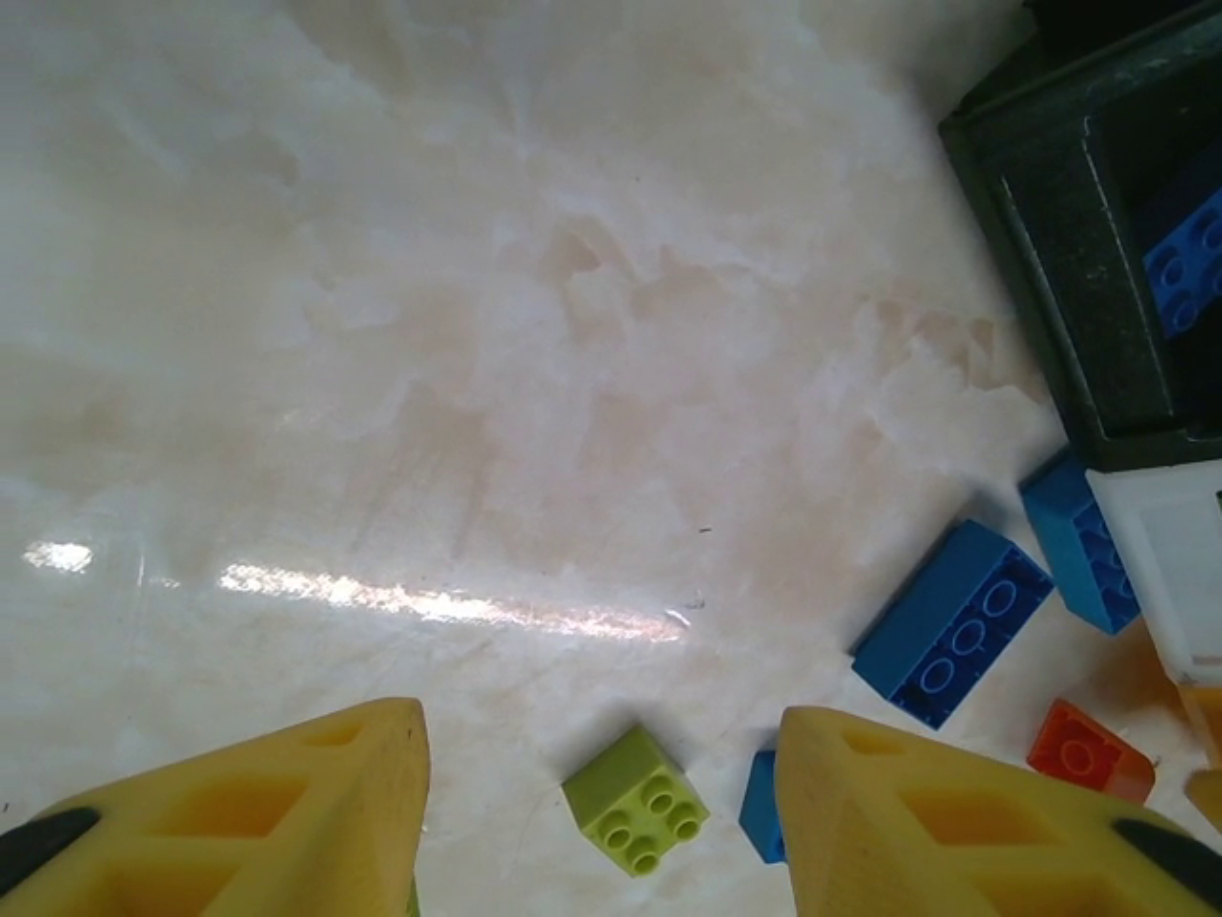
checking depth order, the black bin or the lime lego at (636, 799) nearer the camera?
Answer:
the black bin
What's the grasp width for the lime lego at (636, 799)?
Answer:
3.3 centimeters
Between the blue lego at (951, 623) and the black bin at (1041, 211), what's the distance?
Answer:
12.4 centimeters
